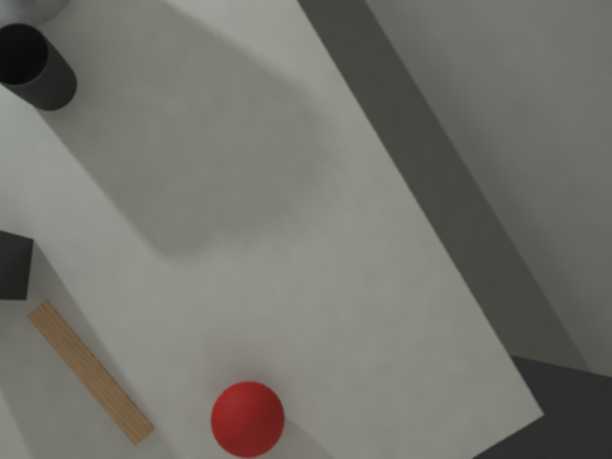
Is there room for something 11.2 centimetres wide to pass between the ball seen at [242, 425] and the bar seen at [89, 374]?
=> No
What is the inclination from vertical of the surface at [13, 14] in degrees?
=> 4°
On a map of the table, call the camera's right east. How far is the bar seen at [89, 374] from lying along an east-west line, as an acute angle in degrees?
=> 48°
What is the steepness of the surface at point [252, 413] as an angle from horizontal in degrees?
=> 21°
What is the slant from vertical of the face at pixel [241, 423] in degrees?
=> 83°
